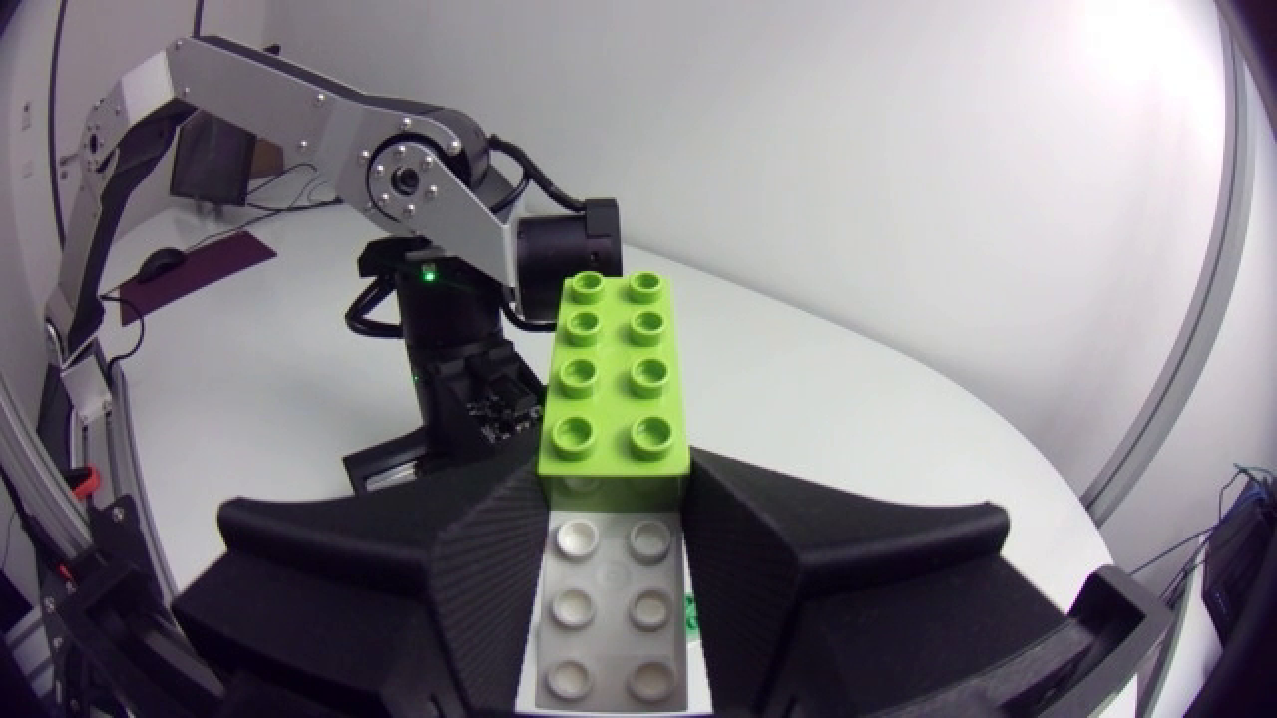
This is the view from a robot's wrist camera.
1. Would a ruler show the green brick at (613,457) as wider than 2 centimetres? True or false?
true
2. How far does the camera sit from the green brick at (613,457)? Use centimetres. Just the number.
9.6
